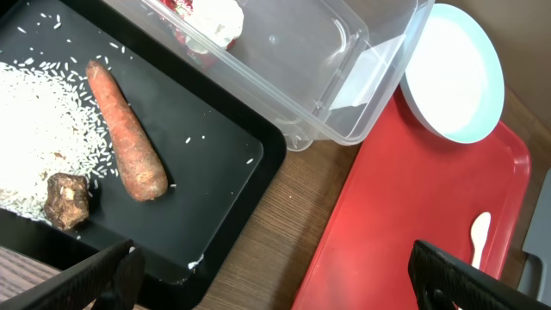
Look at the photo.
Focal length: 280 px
Measure how far the black tray near (186, 225) is from the gripper's fingertips. Use centimetres.
19.9 centimeters

